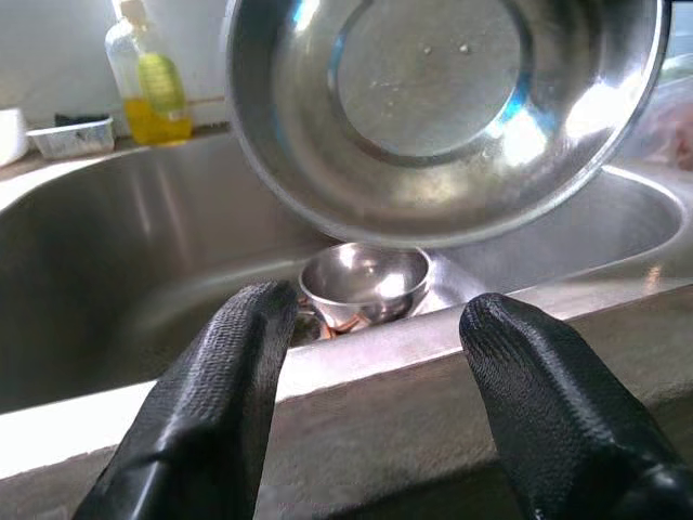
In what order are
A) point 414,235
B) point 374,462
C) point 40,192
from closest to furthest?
point 374,462 < point 414,235 < point 40,192

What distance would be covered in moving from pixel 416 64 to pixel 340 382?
153 millimetres

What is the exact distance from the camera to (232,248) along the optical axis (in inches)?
23.76

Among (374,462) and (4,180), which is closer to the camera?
(374,462)

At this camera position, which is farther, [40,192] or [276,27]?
[40,192]

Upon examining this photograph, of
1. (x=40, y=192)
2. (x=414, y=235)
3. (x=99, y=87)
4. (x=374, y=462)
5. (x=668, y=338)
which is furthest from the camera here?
(x=99, y=87)

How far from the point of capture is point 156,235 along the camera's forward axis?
0.537m

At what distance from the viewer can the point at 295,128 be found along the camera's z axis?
0.211m

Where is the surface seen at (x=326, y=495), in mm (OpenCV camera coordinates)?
(-7, 60, 111)

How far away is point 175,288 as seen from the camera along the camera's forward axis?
561 millimetres

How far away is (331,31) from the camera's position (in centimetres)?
21.0

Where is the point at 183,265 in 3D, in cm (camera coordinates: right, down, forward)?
(-21.9, 0.9, 56.8)

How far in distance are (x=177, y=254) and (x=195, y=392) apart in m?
0.537

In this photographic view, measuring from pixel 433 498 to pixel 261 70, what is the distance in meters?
0.184

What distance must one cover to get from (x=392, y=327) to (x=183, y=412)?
112 mm

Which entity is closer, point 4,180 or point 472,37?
point 472,37

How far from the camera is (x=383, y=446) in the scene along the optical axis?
12.2cm

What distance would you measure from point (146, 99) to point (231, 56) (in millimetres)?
379

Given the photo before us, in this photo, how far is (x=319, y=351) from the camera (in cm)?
15.7

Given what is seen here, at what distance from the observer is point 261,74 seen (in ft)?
0.661

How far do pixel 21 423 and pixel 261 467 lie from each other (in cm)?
10.4

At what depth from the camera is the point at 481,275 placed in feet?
1.656

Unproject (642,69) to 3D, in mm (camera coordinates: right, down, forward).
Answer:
(111, -72, 168)
